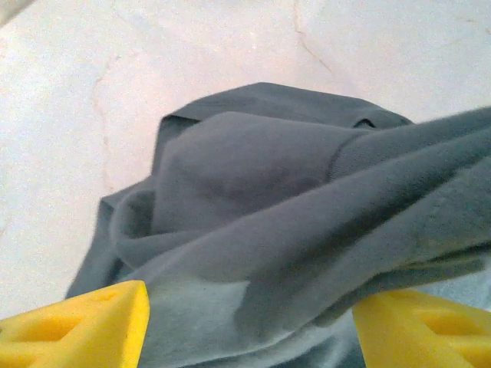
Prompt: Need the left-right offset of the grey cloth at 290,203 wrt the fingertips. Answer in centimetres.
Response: right by 1.2

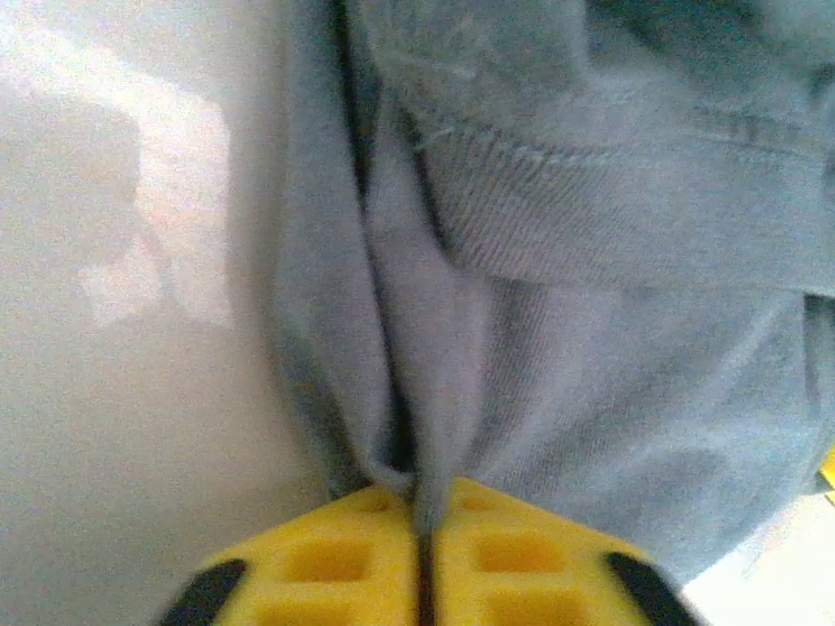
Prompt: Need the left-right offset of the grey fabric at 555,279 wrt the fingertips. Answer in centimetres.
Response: right by 2.2

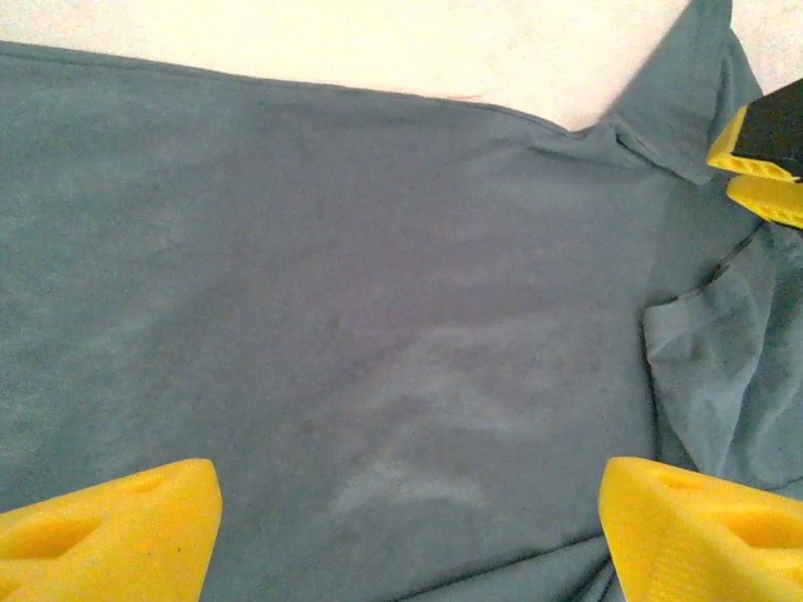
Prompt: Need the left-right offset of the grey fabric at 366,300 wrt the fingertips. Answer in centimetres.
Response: left by 2.1

